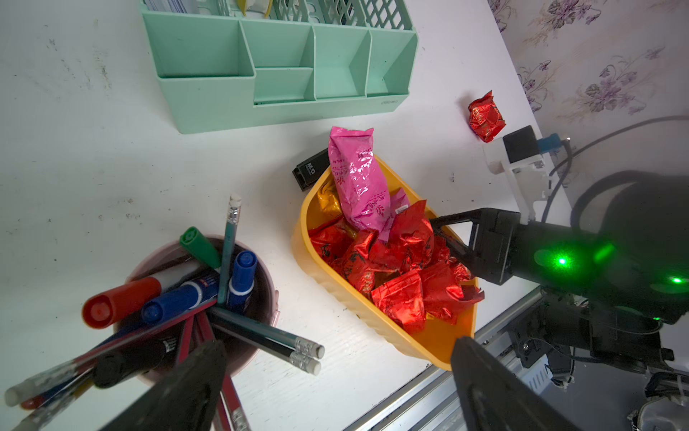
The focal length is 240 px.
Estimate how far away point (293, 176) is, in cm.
32.7
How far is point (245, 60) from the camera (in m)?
0.258
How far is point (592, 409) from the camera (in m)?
0.455
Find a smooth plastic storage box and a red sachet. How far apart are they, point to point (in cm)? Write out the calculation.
Smooth plastic storage box: pixel (446, 333), depth ≈ 27.4 cm
Red sachet: pixel (398, 297), depth ≈ 25.3 cm
Difference across the image ≈ 7.5 cm
Depth difference = 27.4 - 25.3 = 2.1 cm
Total distance = √(difference across the image² + depth difference²) = √(7.5² + 2.1²) = 7.8 cm
